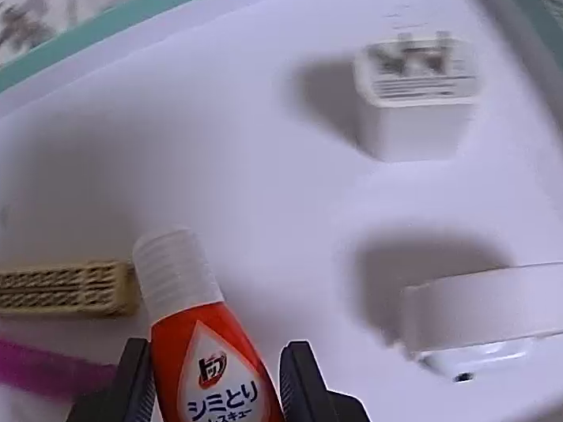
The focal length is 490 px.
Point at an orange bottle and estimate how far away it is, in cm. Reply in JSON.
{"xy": [218, 398], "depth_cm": 10.2}
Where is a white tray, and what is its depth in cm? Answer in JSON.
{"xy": [201, 105], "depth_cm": 20.6}
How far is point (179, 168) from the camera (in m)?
0.200
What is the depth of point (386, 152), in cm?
16.6
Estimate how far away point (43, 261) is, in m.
0.208
